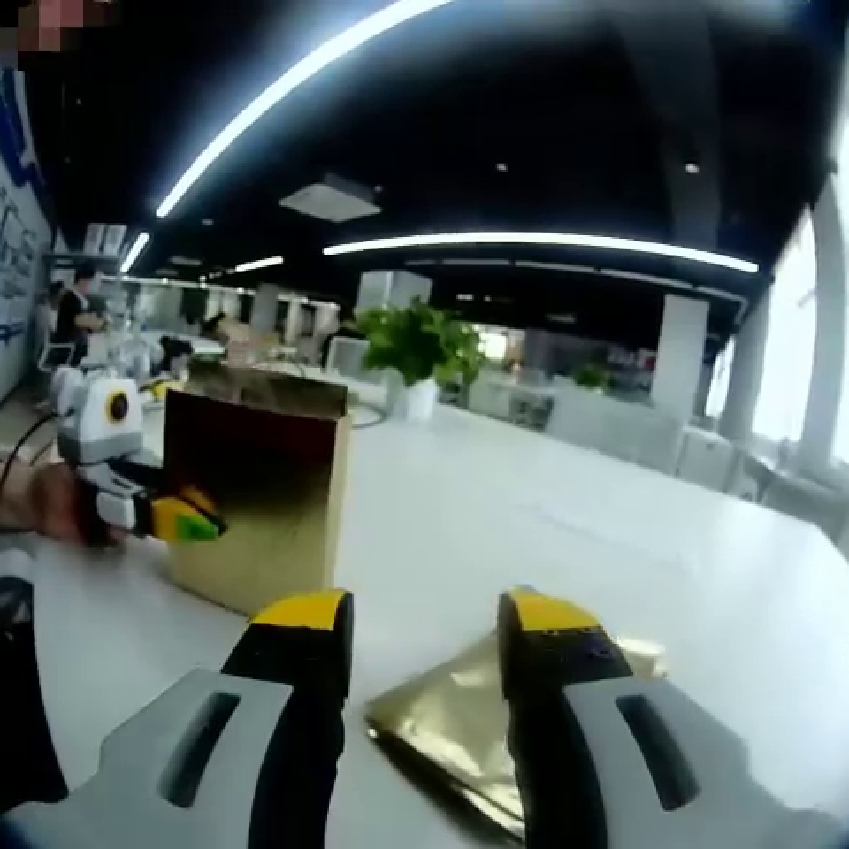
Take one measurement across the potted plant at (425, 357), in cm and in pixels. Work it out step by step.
Actual size ≈ 29.0 cm
Endpoints: (374, 369), (480, 346)
Size in pixels = √((480 − 374)² + (369 − 346)²) = 108 px
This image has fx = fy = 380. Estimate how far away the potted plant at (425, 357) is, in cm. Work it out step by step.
Distance from the camera = focal length × actual size ÷ size in pixels = 380 × 29.0 ÷ 108 = 102.0 cm
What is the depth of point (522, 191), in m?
3.076
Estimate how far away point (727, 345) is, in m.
4.270
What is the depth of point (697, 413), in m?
4.522
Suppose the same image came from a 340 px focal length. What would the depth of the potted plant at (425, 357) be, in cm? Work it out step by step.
Distance from the camera = focal length × actual size ÷ size in pixels = 340 × 29.0 ÷ 108 = 91.3 cm
